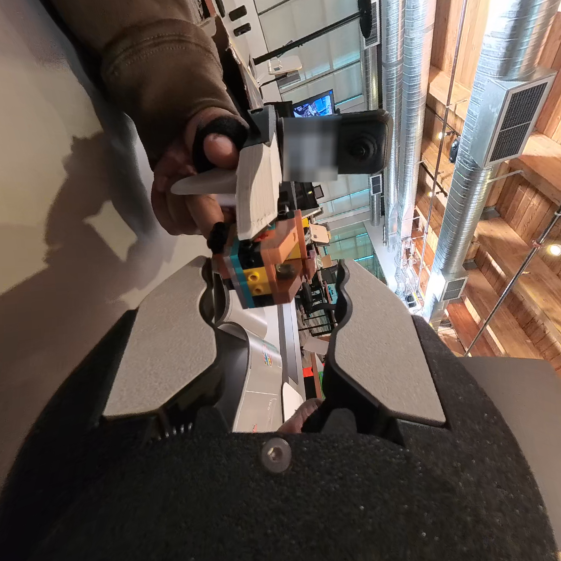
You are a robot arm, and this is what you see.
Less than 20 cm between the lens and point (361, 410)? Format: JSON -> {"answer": true}
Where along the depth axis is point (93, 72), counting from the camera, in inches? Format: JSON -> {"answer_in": 7.9}
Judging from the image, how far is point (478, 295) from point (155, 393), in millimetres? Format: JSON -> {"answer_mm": 5386}
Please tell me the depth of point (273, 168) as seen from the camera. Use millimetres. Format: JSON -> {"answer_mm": 134}
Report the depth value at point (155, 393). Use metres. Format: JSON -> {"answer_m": 0.064}
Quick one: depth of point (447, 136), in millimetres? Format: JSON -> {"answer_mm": 4119}
